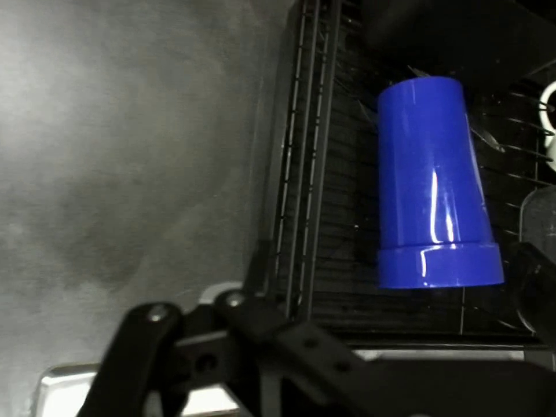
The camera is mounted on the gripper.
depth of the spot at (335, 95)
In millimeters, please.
It's roughly 350 millimeters from the lens.
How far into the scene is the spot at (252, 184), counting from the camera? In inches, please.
The spot at (252, 184) sits about 14.0 inches away.
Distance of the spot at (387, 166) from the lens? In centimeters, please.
30.7 centimeters or so.
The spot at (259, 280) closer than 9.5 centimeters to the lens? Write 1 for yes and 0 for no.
0
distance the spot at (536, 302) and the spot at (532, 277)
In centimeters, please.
Estimated: 0.8 centimeters.
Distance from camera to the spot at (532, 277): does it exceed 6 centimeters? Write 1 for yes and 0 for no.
1
